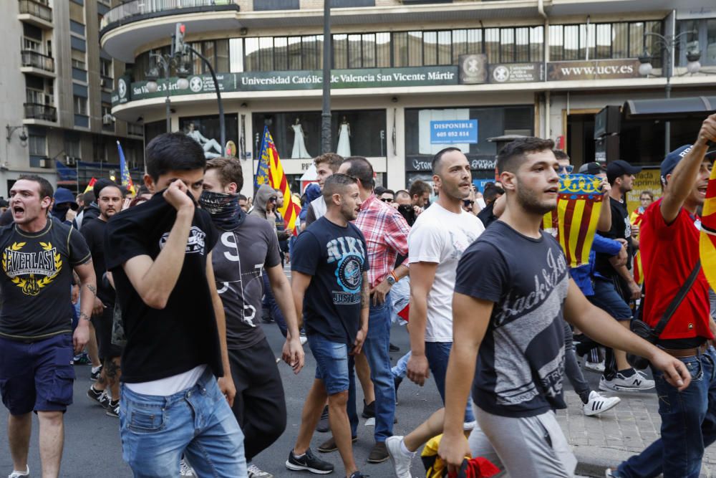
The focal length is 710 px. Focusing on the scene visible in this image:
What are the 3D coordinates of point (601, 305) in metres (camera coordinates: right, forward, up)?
(2.44, 7.11, -0.67)

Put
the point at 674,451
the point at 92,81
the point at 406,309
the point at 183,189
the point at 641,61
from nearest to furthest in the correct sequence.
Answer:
the point at 183,189 < the point at 674,451 < the point at 406,309 < the point at 641,61 < the point at 92,81

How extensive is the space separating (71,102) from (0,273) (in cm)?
4610

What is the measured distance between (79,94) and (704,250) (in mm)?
49902

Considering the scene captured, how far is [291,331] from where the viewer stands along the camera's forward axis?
170 inches

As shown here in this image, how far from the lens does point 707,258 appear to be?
3475 mm

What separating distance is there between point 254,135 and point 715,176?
31061 millimetres

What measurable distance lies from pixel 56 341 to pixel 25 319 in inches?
9.6

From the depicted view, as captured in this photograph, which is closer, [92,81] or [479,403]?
[479,403]

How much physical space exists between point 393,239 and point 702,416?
117 inches

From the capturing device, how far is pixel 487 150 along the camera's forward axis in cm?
3172

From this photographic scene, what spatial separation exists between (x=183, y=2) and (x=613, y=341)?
3361cm

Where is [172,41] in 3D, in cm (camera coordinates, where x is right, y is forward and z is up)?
(-790, 3016, 841)

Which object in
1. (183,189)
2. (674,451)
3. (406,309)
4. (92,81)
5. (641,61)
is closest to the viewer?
(183,189)

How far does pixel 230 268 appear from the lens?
418 centimetres

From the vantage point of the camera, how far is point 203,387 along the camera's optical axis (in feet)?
9.85

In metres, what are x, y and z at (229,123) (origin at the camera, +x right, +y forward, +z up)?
(-6.17, 34.03, 5.53)

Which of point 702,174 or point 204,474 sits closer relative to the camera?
point 204,474

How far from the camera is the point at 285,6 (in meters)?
32.2

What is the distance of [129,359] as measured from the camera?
2.89 m

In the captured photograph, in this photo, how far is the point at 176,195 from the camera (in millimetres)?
2703

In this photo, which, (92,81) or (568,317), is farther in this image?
(92,81)

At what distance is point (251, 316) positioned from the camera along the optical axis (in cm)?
422
